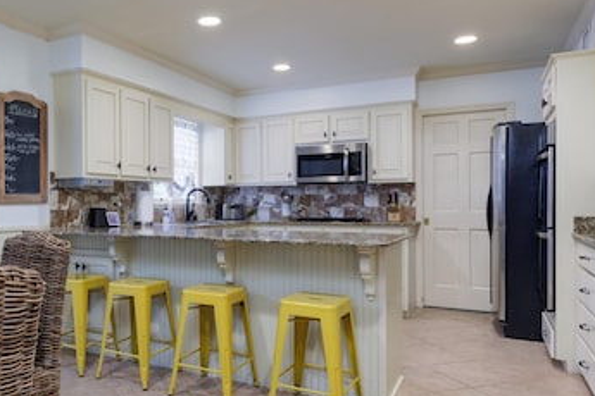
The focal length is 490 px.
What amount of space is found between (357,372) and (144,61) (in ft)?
9.98

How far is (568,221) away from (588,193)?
21 cm

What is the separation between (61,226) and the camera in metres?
3.56

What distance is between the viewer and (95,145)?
3570mm

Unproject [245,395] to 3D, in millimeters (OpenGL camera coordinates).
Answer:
(-311, -1130, -2783)

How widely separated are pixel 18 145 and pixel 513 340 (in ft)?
13.4

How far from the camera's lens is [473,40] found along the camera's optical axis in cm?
437

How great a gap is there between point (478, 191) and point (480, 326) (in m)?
1.34

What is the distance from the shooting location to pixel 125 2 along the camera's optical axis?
10.2 ft

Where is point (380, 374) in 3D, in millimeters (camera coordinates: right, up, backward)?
(405, -927, -2692)

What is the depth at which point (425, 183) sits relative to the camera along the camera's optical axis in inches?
214

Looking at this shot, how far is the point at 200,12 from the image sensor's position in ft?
11.0

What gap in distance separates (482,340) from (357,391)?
1.88 m

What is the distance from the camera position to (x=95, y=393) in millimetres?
2650

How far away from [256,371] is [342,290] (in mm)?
735

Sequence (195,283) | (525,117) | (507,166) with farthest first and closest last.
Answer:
(525,117) > (507,166) > (195,283)

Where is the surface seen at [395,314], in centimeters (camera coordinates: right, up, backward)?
(54, -68, -304)

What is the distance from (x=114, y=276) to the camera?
3208 mm

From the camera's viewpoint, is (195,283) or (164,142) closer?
(195,283)

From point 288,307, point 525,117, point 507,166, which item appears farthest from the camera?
point 525,117

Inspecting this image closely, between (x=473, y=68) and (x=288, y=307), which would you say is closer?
(x=288, y=307)

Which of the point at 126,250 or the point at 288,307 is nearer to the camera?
the point at 288,307

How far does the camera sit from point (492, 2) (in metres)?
3.57
